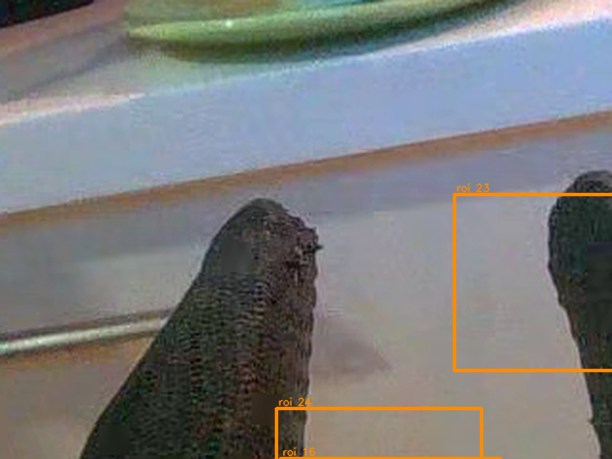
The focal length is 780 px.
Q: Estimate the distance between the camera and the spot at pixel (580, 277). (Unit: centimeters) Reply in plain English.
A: In this image, the depth of the spot at pixel (580, 277) is roughly 9.1 cm.
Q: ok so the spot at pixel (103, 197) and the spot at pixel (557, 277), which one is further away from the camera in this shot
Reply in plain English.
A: Of the pair the spot at pixel (103, 197) and the spot at pixel (557, 277), the one farther out is the spot at pixel (103, 197).
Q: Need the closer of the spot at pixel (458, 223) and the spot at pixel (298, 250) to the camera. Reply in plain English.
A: In the comparison between the spot at pixel (458, 223) and the spot at pixel (298, 250), the closer to the camera is the spot at pixel (298, 250).
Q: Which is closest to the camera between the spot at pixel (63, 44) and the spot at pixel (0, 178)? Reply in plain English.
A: Of the two, the spot at pixel (63, 44) and the spot at pixel (0, 178), the one nearest the camera is the spot at pixel (0, 178).
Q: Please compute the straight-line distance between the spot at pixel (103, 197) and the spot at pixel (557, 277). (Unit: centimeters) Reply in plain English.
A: The actual distance between the spot at pixel (103, 197) and the spot at pixel (557, 277) is close to 18.8 cm.
